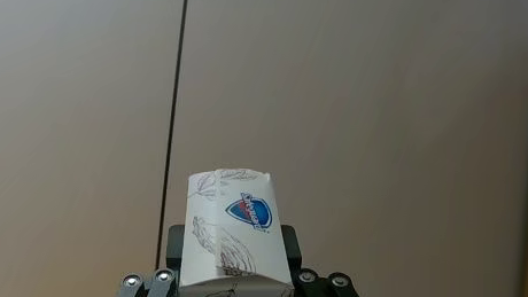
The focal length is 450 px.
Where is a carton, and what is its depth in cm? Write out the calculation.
Location: (234, 272)
Opposite edges: (182, 254), (283, 250)
Span in pixels = √((283 − 182)² + (254 − 250)²) = 101 px
Physical span ≈ 3.3 cm
Depth = focal length × physical span / span in pixels = 450 × 3.3 / 101 = 14.7 cm
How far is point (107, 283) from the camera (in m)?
0.47
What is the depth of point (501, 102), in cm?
54.4
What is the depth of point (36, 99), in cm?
45.5
